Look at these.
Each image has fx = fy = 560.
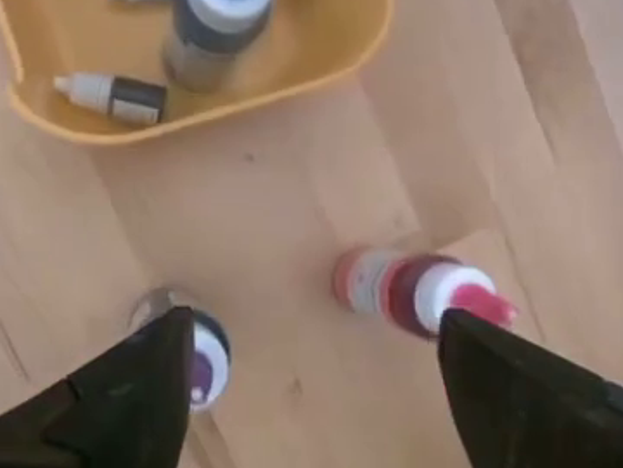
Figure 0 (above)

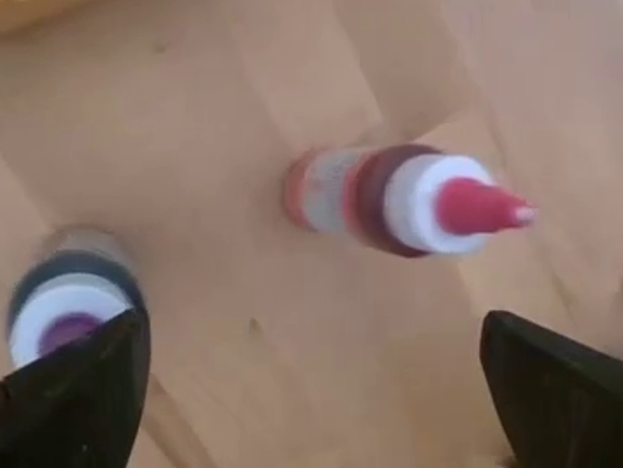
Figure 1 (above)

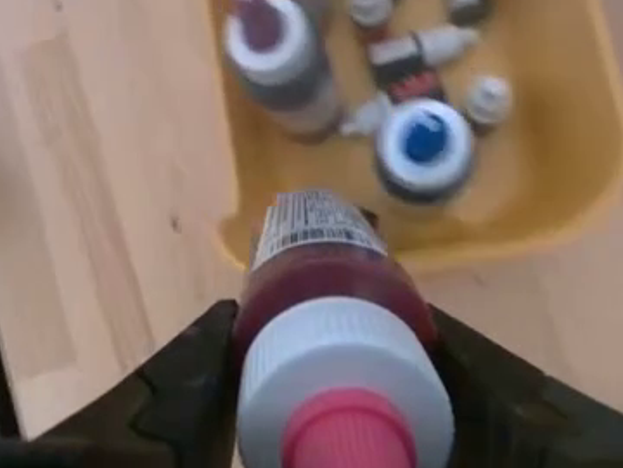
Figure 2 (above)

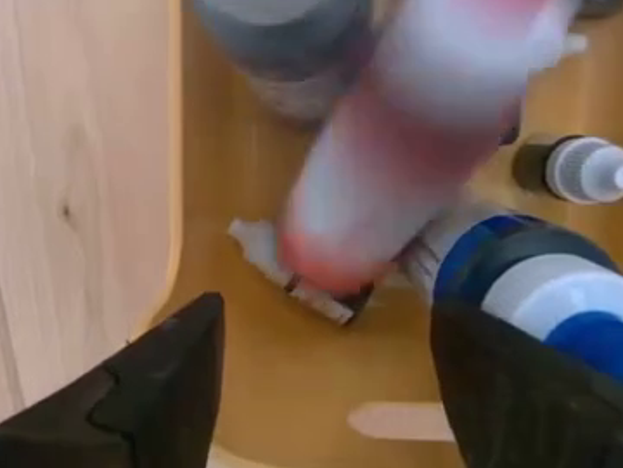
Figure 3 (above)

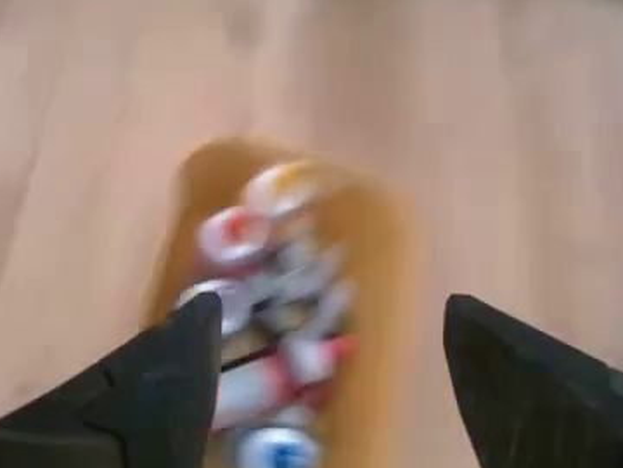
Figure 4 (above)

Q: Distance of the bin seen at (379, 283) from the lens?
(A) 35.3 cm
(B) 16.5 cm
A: A
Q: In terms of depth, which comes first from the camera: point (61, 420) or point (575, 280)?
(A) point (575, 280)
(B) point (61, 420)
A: B
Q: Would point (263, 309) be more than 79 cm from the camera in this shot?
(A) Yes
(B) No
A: B
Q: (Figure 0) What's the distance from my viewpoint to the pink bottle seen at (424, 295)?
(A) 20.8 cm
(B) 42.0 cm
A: A
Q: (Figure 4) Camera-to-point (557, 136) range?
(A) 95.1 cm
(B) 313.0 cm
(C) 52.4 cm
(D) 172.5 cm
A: C
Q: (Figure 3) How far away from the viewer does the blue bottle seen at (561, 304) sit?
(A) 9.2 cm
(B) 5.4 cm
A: A
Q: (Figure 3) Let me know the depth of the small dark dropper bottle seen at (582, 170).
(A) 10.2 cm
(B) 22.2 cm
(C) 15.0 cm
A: C
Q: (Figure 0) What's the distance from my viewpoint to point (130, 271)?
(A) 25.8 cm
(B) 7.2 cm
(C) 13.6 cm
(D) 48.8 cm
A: A
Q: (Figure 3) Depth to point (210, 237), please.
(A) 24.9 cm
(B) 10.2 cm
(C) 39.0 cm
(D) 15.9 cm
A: D
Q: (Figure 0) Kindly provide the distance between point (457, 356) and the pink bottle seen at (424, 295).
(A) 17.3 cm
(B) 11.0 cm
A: B
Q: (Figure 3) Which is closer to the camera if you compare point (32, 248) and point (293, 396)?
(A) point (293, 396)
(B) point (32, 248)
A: A
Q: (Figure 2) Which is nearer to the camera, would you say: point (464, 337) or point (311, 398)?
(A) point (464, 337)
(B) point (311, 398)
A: B
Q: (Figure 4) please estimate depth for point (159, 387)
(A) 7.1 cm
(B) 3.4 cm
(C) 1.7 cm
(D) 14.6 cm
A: A
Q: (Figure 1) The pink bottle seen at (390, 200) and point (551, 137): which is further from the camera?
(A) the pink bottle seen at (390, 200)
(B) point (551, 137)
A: B
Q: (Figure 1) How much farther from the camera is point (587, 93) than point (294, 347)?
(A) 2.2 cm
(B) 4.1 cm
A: B
